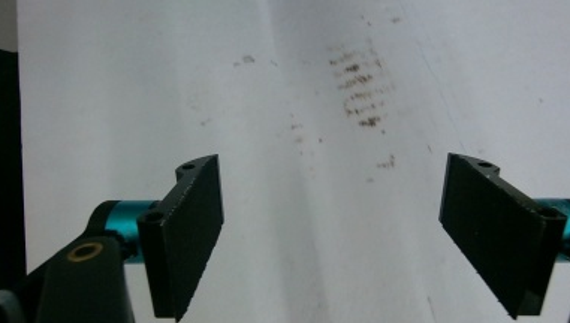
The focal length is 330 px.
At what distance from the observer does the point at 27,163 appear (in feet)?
0.73

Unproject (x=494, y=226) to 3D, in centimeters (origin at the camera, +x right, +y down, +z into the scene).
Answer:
(5.4, 1.7, 8.1)

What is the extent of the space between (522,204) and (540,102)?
0.776 ft

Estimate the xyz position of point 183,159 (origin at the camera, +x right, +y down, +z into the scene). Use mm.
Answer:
(-70, -2, 227)

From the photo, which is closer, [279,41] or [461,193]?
[461,193]

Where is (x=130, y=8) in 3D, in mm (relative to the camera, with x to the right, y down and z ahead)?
(-122, -122, 258)

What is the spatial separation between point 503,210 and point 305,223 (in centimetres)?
14.9

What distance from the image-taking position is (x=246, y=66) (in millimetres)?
247

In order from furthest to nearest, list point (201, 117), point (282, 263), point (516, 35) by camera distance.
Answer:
1. point (516, 35)
2. point (201, 117)
3. point (282, 263)

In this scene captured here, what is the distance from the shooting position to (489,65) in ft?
0.84

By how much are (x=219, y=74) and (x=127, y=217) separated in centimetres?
18.4

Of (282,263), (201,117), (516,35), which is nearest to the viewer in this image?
(282,263)

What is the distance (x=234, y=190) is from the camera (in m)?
0.22

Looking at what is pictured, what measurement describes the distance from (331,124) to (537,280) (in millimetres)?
177

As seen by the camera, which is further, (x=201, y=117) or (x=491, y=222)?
(x=201, y=117)

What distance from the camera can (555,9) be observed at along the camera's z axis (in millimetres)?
273

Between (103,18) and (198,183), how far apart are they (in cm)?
23.2

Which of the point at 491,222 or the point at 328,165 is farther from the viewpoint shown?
the point at 328,165

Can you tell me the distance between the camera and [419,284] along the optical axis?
0.690 feet

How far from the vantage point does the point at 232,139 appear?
232 millimetres

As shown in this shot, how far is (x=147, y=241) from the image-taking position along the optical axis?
0.234 feet

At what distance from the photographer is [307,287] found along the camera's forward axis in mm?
208

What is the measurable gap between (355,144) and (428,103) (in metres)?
0.07
